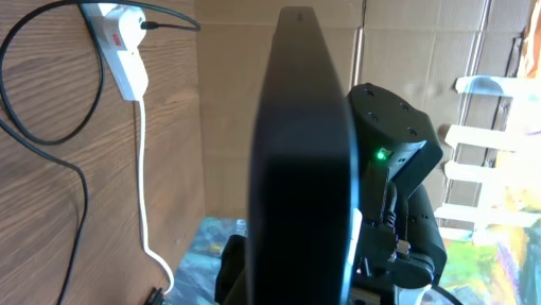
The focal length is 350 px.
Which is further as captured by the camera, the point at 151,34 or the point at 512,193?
the point at 512,193

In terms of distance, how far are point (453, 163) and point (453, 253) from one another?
0.311 metres

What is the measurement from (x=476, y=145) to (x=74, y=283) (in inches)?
38.89

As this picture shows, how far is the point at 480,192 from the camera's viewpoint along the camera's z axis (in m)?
1.002

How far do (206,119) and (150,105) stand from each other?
0.344 m

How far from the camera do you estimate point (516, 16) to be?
0.826 metres

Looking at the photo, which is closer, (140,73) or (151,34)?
(140,73)

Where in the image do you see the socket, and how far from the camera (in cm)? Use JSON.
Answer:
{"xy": [116, 30], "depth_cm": 44.9}

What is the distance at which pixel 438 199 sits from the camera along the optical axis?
1.018 m

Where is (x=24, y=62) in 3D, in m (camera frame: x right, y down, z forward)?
(-0.258, -0.095, 0.359)

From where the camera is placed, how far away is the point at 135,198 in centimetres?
62.1

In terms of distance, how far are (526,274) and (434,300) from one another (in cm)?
29.6

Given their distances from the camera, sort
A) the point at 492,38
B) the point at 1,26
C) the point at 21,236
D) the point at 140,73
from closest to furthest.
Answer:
the point at 1,26 → the point at 21,236 → the point at 140,73 → the point at 492,38

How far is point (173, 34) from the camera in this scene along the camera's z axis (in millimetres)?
760

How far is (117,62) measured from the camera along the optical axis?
19.84 inches

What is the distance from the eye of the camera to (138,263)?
64.5 centimetres

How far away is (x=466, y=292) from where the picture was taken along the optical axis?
1.127 metres

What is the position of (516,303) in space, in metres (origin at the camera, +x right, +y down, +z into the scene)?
(0.812, 0.498, 1.128)
